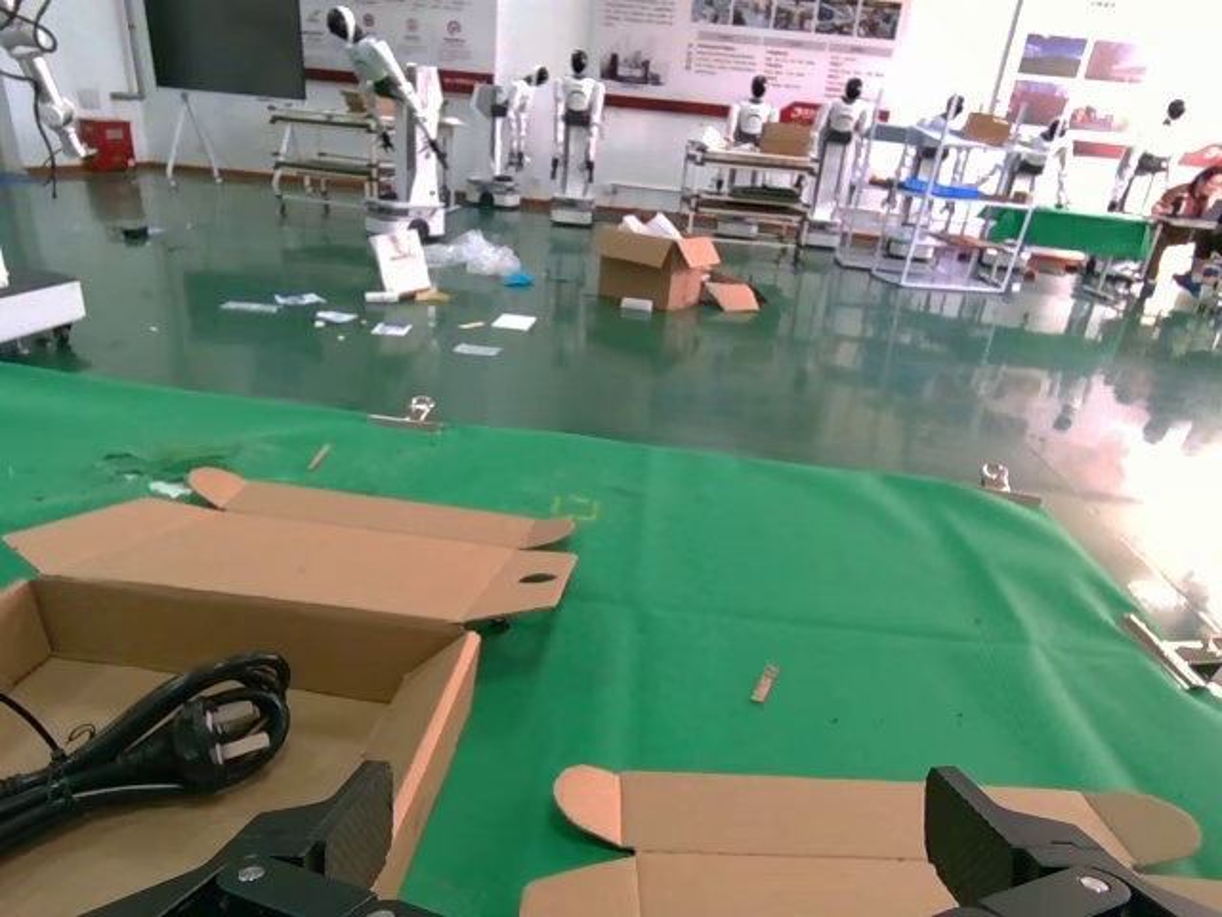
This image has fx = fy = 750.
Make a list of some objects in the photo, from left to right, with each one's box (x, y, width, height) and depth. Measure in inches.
- open cardboard box: [0, 470, 577, 447]; 15.9 in
- black power cable: [0, 653, 290, 201]; 12.8 in
- white humanoid robot: [0, 0, 88, 344]; 99.5 in
- red box: [78, 118, 58, 54]; 218.3 in
- brown cardboard scrap: [189, 468, 386, 80]; 23.0 in
- white humanoid robot: [327, 6, 120, 233]; 204.9 in
- clear plastic bag: [424, 229, 97, 48]; 190.1 in
- white humanoid robot: [466, 67, 84, 141]; 224.2 in
- large cardboard carton: [521, 766, 680, 151]; 13.3 in
- white humanoid robot: [552, 50, 53, 175]; 218.2 in
- large cardboard carton: [594, 227, 126, 82]; 160.9 in
- white metal frame cart: [680, 141, 135, 119]; 220.6 in
- white humanoid robot: [716, 76, 63, 163]; 216.8 in
- large cardboard carton: [760, 122, 53, 35]; 215.4 in
- white humanoid robot: [804, 78, 67, 170]; 208.9 in
- white metal frame cart: [871, 120, 164, 174]; 215.3 in
- white humanoid robot: [1107, 99, 79, 115]; 195.3 in

